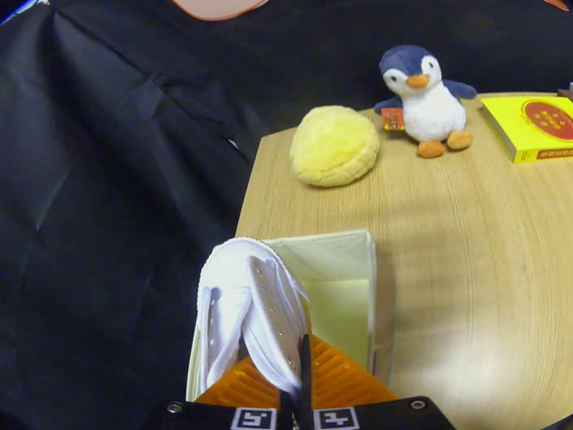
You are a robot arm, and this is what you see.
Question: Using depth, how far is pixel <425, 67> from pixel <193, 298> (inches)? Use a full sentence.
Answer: The straight-line distance between pixel <425, 67> and pixel <193, 298> is 37.4 in.

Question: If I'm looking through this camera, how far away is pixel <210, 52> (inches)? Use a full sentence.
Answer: The estimated depth of pixel <210, 52> from the camera is 23.8 in.

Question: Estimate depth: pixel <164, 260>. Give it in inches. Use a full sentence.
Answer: Pixel <164, 260> is at a depth of 30.5 in.

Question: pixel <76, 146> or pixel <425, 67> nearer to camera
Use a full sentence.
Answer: The nearer to the camera, of pixel <76, 146> and pixel <425, 67>, is pixel <425, 67>.

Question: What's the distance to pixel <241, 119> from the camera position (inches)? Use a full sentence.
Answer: Pixel <241, 119> sits 34.0 in from the camera.

